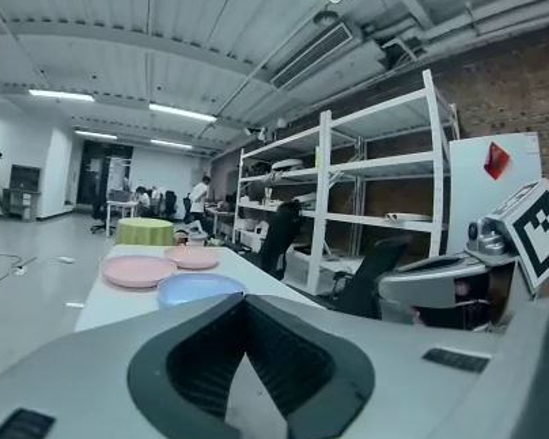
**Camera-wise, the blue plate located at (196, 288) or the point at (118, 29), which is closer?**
blue plate located at (196, 288)

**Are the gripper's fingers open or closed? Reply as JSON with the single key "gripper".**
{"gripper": "closed"}

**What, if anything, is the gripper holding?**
nothing visible

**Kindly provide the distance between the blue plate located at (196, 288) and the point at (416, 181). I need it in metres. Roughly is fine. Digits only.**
2.1

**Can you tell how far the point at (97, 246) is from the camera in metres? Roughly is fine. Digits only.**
2.8

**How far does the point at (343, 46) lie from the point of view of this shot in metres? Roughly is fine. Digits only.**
1.6

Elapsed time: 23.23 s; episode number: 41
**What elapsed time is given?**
23.23 s

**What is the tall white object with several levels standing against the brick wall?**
It is a metal shelving unit.

